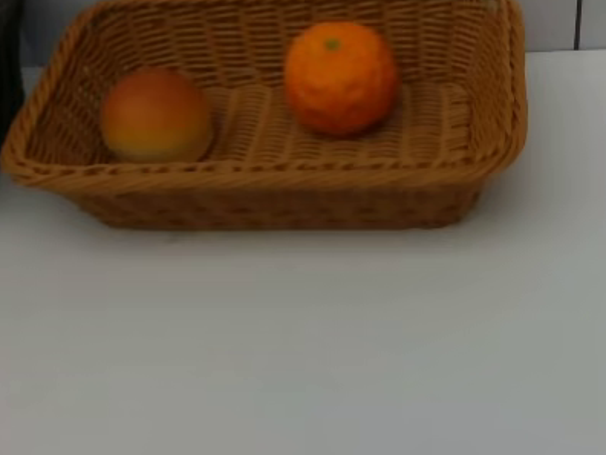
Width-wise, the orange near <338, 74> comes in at 3 inches.
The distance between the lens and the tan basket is 19 inches.
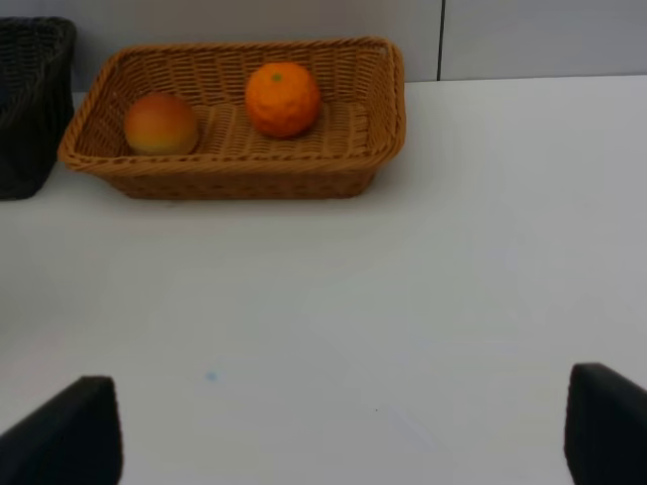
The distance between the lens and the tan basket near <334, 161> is 19 inches.
